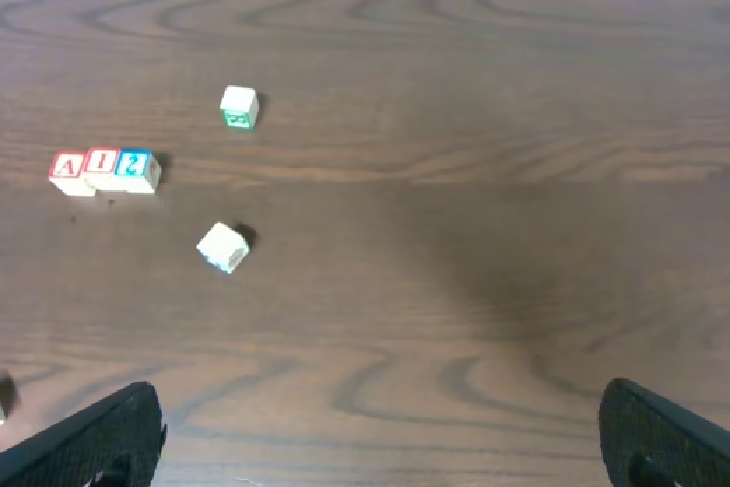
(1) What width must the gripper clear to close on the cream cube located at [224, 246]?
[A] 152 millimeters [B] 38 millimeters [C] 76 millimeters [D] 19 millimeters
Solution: B
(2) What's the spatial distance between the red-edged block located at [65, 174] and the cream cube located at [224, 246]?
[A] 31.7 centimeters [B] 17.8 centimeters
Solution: B
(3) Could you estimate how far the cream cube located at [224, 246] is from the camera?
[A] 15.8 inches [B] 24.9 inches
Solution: A
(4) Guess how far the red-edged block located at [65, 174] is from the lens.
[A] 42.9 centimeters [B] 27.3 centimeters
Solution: A
